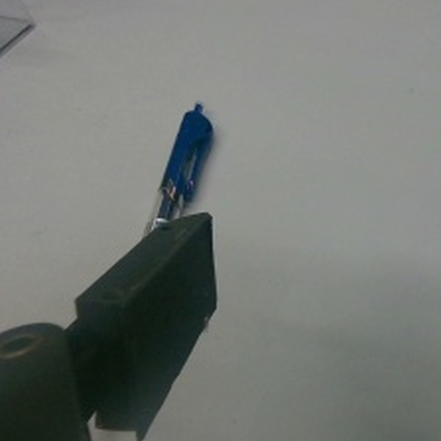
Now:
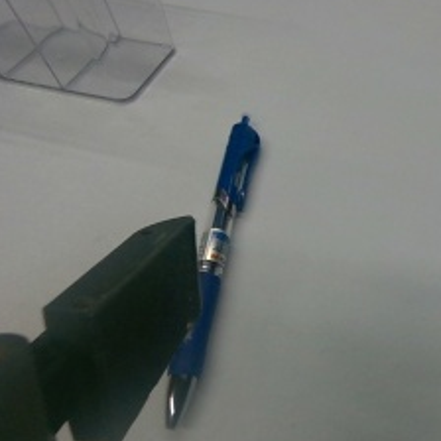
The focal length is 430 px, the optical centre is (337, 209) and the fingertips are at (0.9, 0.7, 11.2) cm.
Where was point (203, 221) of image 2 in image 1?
[147, 211]
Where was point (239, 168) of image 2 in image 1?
[188, 157]
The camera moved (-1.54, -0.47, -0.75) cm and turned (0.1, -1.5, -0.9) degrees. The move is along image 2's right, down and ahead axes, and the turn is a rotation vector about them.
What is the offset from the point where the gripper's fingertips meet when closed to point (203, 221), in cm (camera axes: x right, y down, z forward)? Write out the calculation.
In image 1: (147, 211)
Lens distortion: small
With the camera's turn undone = (147, 211) rotated by (-0.1, 1.5, 0.9) degrees = (160, 209)
Disparity in x = 160 - 203 = -43 px
Pixels from centre = 160 - 337 = -177 px
Depth = (focal length * move right - pixels from centre * move ahead) / disparity = (430 * (-1.54) - (-177) * (-0.75)) / (-43) = (-662.2 - 132.75) / (-43) = -794.95 / (-43) = 18.5 cm
Right of the camera = (x - centre x) * depth / focal length = (203 - 337) * 18.5 / 430 = -5.8 cm
Down from the camera = (y - centre y) * depth / focal length = (221 - 209) * 18.5 / 430 = 0.5 cm
From the fingertips = (right, down, depth) - fingertips = (-5.8, 0.5, 18.5) - (0.9, 0.7, 11.2) = (-6.7, -0.2, 7.3) cm
Between the fingers? no
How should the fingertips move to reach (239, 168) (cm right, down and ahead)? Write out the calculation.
In image 1: (188, 157)
Lens distortion: small
With the camera's turn undone = (188, 157) rotated by (-0.1, 1.5, 0.9) degrees = (201, 156)
Disparity in x = 201 - 239 = -38 px
Pixels from centre = 201 - 337 = -136 px
Depth = (focal length * move right - pixels from centre * move ahead) / disparity = (430 * (-1.54) - (-136) * (-0.75)) / (-38) = (-662.2 - 102) / (-38) = -764.2 / (-38) = 20.1 cm
Right of the camera = (x - centre x) * depth / focal length = (239 - 337) * 20.1 / 430 = -4.6 cm
Down from the camera = (y - centre y) * depth / focal length = (168 - 209) * 20.1 / 430 = -1.9 cm
From the fingertips = (right, down, depth) - fingertips = (-4.6, -1.9, 20.1) - (0.9, 0.7, 11.2) = (-5.5, -2.6, 8.9) cm
Between the fingers? no
